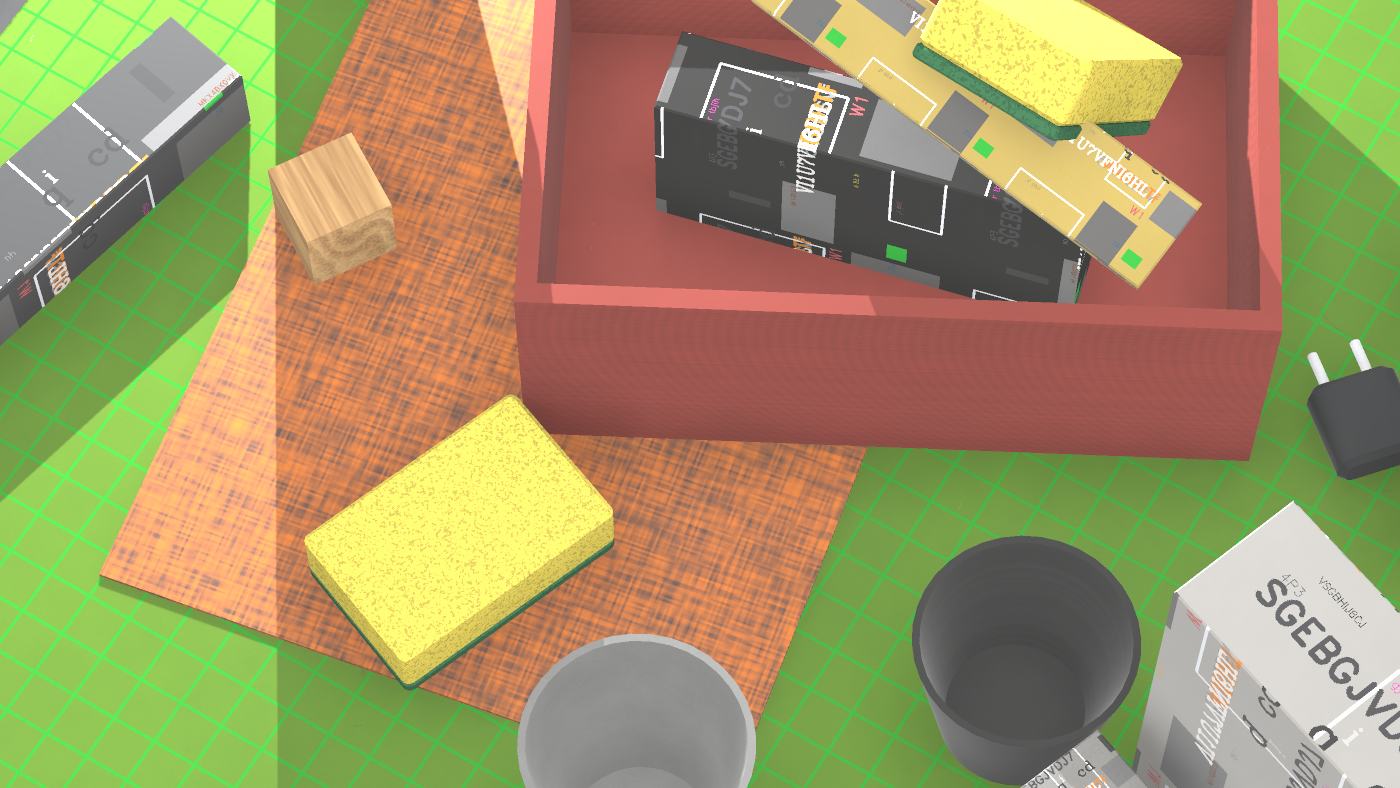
<question>How far off is the cube near (333, 208) from the cup near (1023, 653)?</question>
<answer>0.34 m.</answer>
<question>How distant is the charger near (1357, 416) from the sponge near (460, 541)?</question>
<answer>0.37 m.</answer>
<question>I want to know how far the surface at (1119, 739) is from the surface at (820, 346).</question>
<answer>0.20 m.</answer>
<question>Can you tell how far the surface at (820, 346) is from the camera?</question>
<answer>1.76 m.</answer>
